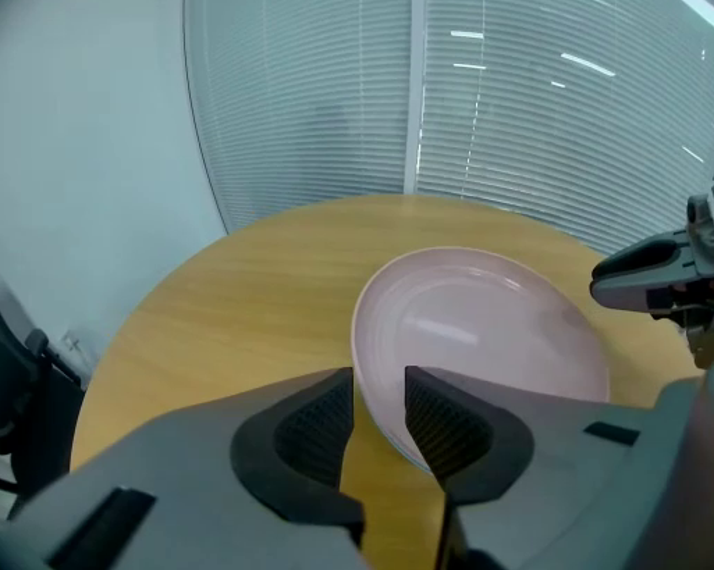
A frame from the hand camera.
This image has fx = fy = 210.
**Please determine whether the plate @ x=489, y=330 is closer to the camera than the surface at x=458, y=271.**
Yes.

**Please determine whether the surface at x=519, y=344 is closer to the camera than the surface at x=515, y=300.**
Yes.

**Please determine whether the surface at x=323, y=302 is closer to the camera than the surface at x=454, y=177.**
Yes.

